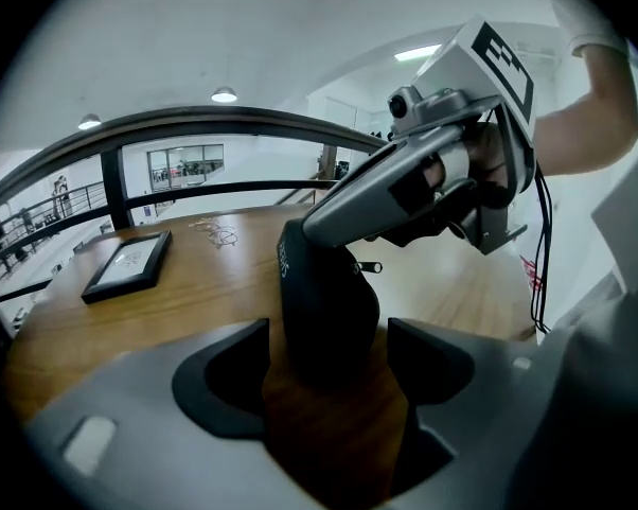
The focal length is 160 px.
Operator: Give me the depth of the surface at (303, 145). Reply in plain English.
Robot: From the lens, the surface at (303, 145) is about 2371 mm away.
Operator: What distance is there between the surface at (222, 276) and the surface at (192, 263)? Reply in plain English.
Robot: Measured point to point, the surface at (222, 276) and the surface at (192, 263) are 58 mm apart.
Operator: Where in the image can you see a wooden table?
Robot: (196, 296)
